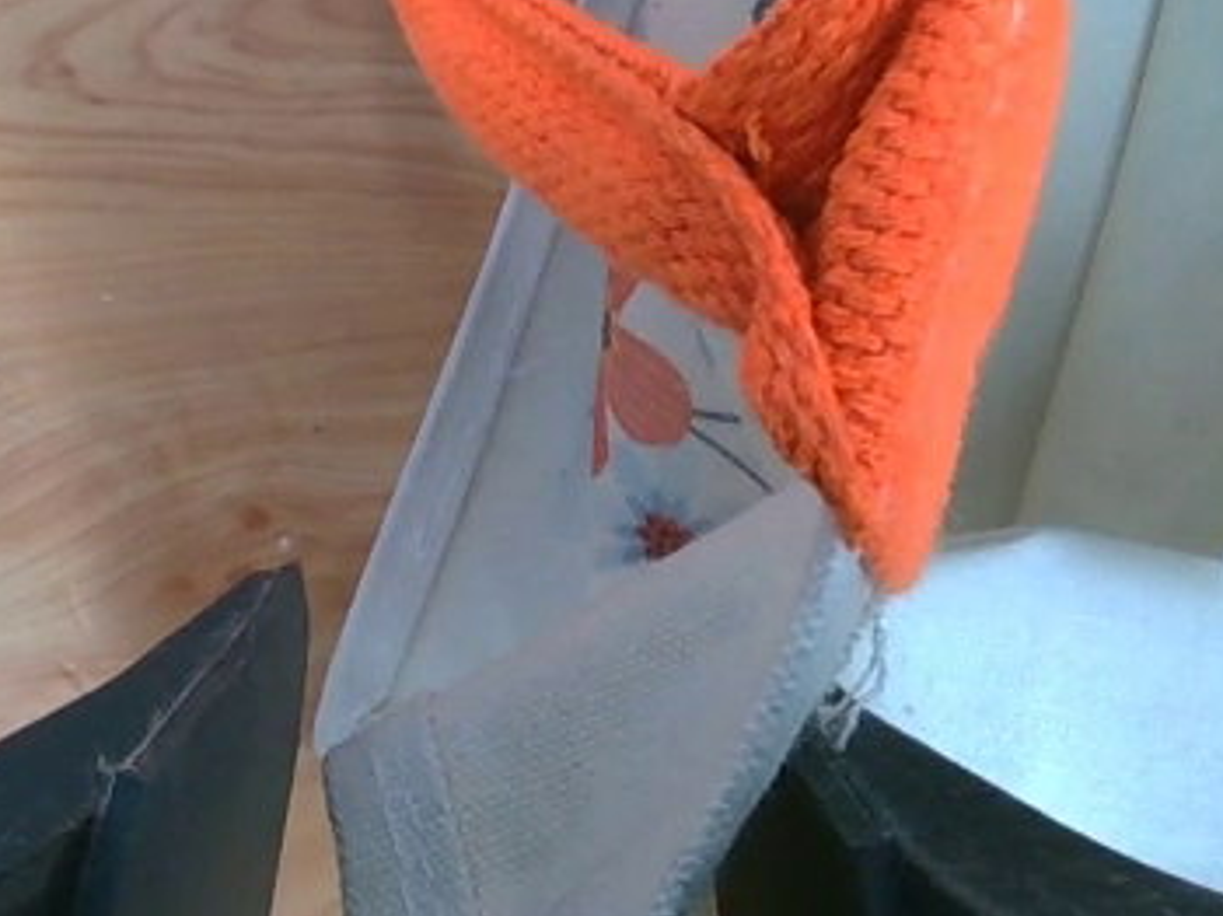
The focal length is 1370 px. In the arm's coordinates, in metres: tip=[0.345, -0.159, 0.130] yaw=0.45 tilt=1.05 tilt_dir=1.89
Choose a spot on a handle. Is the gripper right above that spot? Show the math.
Handle: pixel (763, 159)
Going straight down, the gripper lands at: (369, 641)
Error right in the image: about 0.001 m
Error up in the image: about 0.027 m
Image right, in the arm's axes = (cos(yaw), sin(yaw)) = (cos(0.45), sin(0.45)) = (0.900, 0.435)
Image up, in the arm's axes = (-sin(yaw), cos(yaw)) = (-0.435, 0.900)
Move = error right * image right + error up * image up = 0.001 * (0.900, 0.435) + 0.027 * (-0.435, 0.900) = (-0.011, 0.025) m
Target = tip + move = (0.345, -0.159) + (-0.011, 0.025) = (0.334, -0.134) m
Distance to move = sqrt((-0.011)^2 + 0.025^2) = 0.027 m
Lined up (within 0.02 m)? 0.027 >= 0.02, so no
